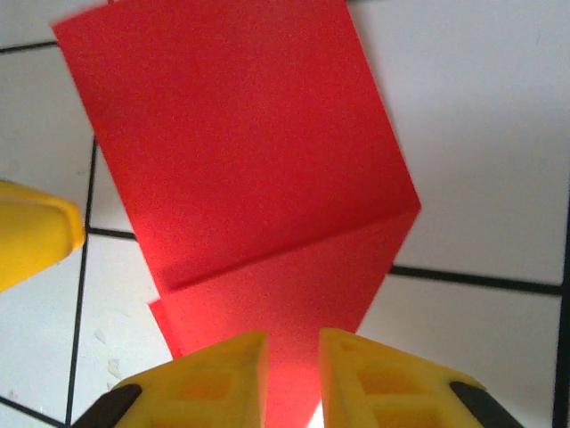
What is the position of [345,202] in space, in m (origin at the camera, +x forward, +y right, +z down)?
(0.127, 0.022, -0.005)

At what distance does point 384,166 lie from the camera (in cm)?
12.4

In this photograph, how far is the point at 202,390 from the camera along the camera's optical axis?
0.239ft

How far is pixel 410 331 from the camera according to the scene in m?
0.118

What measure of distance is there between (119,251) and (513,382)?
16.5 cm

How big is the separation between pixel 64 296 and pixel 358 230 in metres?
0.156

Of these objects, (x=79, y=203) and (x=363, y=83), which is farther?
(x=79, y=203)

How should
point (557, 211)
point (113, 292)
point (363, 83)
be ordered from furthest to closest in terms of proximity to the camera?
1. point (113, 292)
2. point (363, 83)
3. point (557, 211)

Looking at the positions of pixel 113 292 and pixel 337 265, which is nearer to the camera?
pixel 337 265

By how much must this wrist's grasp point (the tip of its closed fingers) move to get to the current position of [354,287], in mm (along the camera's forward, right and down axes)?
(32, 23, -10)

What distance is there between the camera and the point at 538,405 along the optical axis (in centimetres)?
10.4

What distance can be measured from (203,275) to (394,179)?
0.258 feet

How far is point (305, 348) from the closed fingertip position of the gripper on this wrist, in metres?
0.038

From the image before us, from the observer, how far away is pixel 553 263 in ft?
0.343

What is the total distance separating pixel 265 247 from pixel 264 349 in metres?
0.053

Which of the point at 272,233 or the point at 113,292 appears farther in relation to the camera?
the point at 113,292

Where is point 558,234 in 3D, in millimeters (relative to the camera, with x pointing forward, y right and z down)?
(104, 82, 5)

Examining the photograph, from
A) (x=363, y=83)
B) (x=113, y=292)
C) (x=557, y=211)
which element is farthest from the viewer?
(x=113, y=292)

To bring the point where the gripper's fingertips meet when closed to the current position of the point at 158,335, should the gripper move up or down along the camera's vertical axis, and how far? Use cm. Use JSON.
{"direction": "down", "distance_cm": 1.8}

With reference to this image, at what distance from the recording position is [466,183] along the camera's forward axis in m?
0.114

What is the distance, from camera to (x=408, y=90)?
0.122 m

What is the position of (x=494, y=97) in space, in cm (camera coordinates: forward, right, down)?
(11.2, 6.8, -3.9)

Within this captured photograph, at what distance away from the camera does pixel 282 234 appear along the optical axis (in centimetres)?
13.0

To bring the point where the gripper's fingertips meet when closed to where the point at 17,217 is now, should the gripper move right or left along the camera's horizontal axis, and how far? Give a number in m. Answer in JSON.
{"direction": "left", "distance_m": 0.071}

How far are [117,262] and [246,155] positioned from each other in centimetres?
8.7

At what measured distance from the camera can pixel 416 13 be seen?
12.2cm
